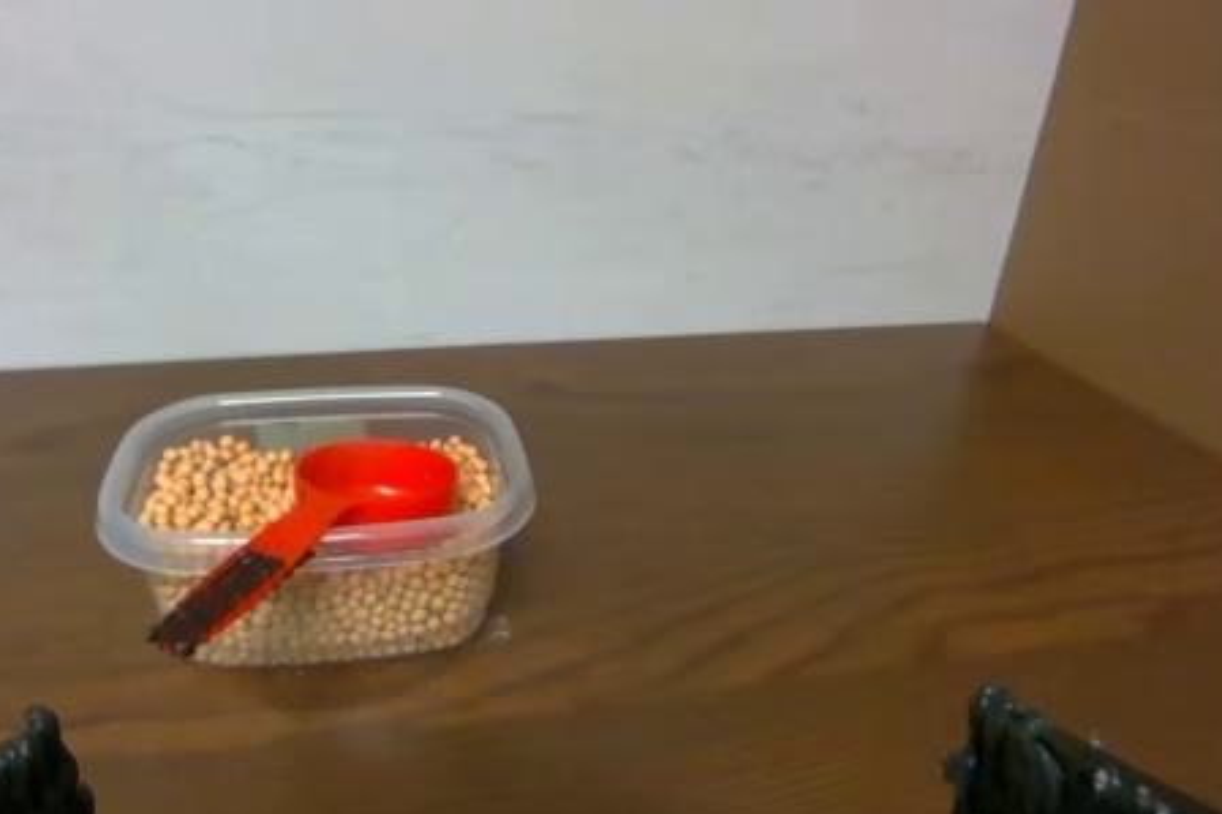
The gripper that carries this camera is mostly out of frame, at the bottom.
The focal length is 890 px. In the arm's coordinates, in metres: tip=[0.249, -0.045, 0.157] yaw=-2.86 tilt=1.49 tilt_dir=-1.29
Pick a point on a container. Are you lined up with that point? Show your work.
Container: at (387, 597)
Where the gripper would land, going straight down: below the picture
Gap right in the picture ≈ -0.042 m
Gap up in the picture ≈ 0.196 m
Picture right, in the arm's axes = (cos(yaw), sin(yaw)) = (cos(-2.86), sin(-2.86)) = (-0.961, -0.278)
Picture up, in the arm's axes = (-sin(yaw), cos(yaw)) = (0.278, -0.961)
Move = gap right × picture right + gap up × picture up = -0.042 × (-0.961, -0.278) + 0.196 × (0.278, -0.961) = (0.095, -0.177) m
New position = tip + move = (0.249, -0.045) + (0.095, -0.177) = (0.344, -0.222) m
Length of the move = √(0.095² + (-0.177)²) = 0.201 m
Lined up (within 0.02 m)? 0.201 ≥ 0.02, so no
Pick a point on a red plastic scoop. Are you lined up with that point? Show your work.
Red plastic scoop: at (387, 485)
Where the gripper would land, going straight down: below the picture
Gap right in the picture ≈ -0.048 m
Gap up in the picture ≈ 0.248 m
Picture right, in the arm's axes = (cos(yaw), sin(yaw)) = (cos(-2.86), sin(-2.86)) = (-0.961, -0.278)
Picture up, in the arm's axes = (-sin(yaw), cos(yaw)) = (0.278, -0.961)
Move = gap right × picture right + gap up × picture up = -0.048 × (-0.961, -0.278) + 0.248 × (0.278, -0.961) = (0.115, -0.225) m
New position = tip + move = (0.249, -0.045) + (0.115, -0.225) = (0.364, -0.270) m
Length of the move = √(0.115² + (-0.225)²) = 0.253 m
Lined up (within 0.02 m)? 0.253 ≥ 0.02, so no
